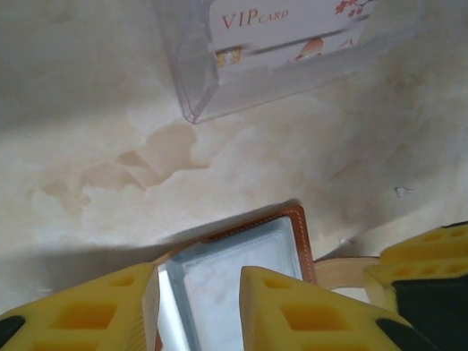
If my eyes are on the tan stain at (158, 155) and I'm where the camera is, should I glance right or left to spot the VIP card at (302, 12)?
Right.
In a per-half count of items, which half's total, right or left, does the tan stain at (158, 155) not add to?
Right.
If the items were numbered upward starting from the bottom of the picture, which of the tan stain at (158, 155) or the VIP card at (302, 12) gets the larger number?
The VIP card.
